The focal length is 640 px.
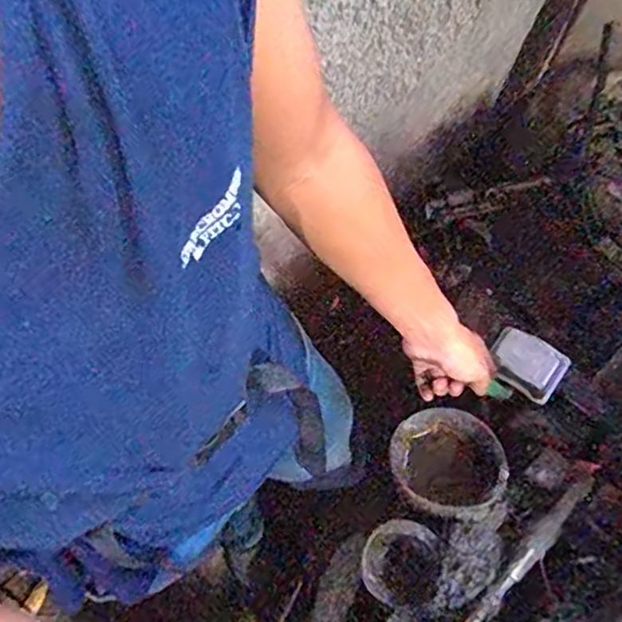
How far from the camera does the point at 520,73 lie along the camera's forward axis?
5.254ft

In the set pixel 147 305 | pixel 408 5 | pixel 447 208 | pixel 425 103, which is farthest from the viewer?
pixel 447 208

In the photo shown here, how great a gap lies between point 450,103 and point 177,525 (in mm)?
1231

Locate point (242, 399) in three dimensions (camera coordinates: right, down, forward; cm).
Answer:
(-4.7, 6.0, 43.0)

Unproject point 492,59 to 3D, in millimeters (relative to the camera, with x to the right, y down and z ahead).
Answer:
(409, -568, 1436)

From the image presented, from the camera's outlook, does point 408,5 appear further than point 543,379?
Yes

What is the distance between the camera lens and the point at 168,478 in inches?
16.86

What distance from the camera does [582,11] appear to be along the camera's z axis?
146.9cm

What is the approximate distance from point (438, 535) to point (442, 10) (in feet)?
3.122

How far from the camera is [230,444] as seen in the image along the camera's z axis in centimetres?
47.0

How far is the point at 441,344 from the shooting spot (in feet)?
1.947

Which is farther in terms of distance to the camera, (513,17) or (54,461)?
(513,17)

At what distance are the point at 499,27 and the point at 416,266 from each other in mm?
1030

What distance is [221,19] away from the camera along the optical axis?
9.80 inches

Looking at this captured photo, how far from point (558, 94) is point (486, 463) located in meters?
1.192

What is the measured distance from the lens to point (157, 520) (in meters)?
0.461

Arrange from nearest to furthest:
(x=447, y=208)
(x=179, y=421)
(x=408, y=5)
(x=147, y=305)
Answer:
(x=147, y=305) < (x=179, y=421) < (x=408, y=5) < (x=447, y=208)

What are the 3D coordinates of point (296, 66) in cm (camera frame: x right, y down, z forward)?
(-0.8, -13.8, 36.0)

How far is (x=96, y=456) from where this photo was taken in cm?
33.2

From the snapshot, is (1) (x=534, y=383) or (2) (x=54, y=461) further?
(1) (x=534, y=383)

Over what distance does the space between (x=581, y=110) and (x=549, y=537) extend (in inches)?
48.18

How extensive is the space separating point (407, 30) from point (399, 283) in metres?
0.756

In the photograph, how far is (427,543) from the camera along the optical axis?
2.158 ft
